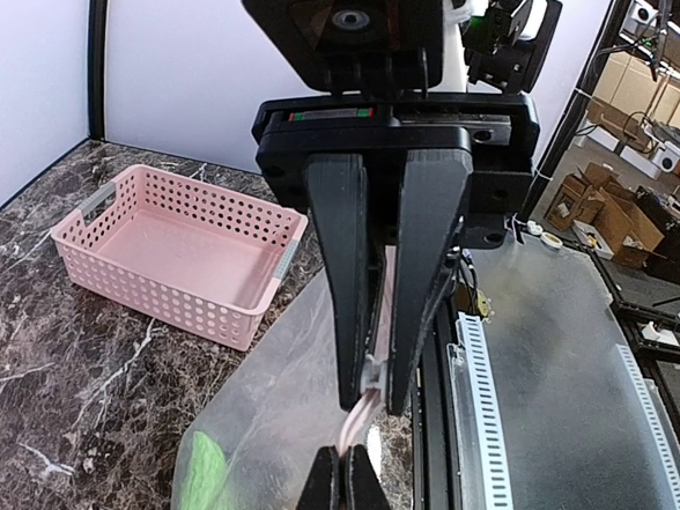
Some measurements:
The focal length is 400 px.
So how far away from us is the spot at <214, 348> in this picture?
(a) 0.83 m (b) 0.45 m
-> (b) 0.45 m
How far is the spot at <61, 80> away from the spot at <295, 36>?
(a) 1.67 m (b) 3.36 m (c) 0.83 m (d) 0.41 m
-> (c) 0.83 m
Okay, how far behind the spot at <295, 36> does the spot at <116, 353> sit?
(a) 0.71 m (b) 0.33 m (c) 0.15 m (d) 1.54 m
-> (b) 0.33 m
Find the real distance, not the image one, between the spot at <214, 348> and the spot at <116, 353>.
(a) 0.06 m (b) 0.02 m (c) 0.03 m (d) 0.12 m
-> (d) 0.12 m
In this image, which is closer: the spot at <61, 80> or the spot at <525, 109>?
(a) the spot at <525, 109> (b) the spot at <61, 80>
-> (a) the spot at <525, 109>
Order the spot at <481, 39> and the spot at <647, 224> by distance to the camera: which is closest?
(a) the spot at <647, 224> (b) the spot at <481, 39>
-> (b) the spot at <481, 39>
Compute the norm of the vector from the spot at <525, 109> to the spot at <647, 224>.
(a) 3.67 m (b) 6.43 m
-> (a) 3.67 m
